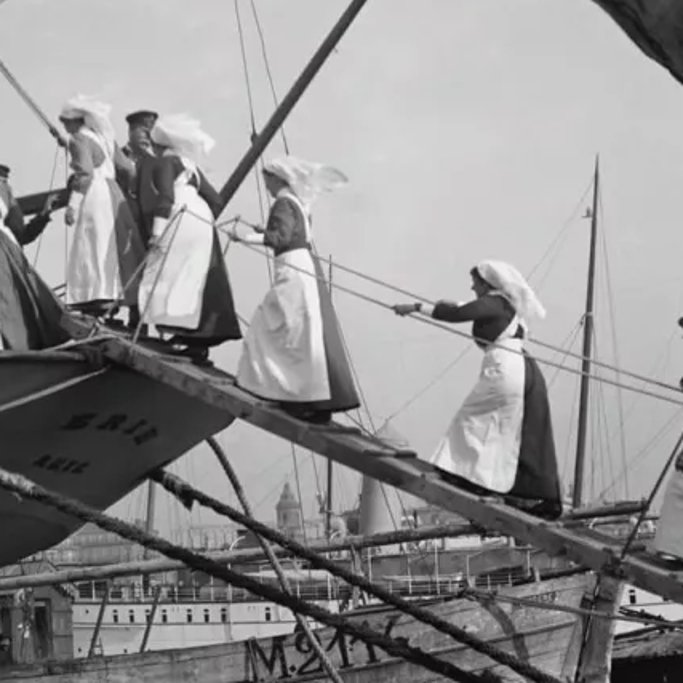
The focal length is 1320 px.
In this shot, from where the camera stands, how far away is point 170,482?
402 inches

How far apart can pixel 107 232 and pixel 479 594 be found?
25.1ft

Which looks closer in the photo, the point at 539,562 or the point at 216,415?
the point at 216,415

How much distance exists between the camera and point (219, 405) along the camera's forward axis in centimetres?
821

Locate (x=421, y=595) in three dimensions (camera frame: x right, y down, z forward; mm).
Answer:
(1600, 5071, 26548)

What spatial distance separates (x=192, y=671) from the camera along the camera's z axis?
2029 cm

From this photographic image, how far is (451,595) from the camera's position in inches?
786

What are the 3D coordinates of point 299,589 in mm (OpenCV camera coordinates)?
(-952, 5698, 30674)

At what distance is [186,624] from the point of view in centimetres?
3120

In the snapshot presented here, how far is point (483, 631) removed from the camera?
2138 centimetres

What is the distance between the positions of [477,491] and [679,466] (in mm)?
1557

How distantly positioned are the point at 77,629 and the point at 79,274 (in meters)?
24.9

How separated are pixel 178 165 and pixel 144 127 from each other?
1014 millimetres

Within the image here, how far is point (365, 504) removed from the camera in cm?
2875

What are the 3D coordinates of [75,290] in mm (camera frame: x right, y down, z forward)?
(-1922, -372, 9598)

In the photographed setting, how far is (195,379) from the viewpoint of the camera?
8245mm

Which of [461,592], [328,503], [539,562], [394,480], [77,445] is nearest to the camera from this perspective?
[394,480]

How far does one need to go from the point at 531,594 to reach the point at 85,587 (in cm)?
1731

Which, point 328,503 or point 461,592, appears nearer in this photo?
point 461,592

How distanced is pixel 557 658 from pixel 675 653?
3.32m

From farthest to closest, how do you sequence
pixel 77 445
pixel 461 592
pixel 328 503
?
pixel 328 503, pixel 461 592, pixel 77 445

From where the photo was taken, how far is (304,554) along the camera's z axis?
8.43 m
